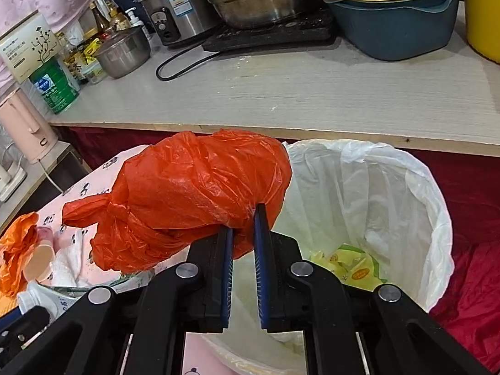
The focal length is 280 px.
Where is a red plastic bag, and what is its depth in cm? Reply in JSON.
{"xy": [172, 196], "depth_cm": 11.7}
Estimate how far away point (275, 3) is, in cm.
47.3
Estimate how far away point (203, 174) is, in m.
0.12
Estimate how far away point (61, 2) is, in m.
0.94
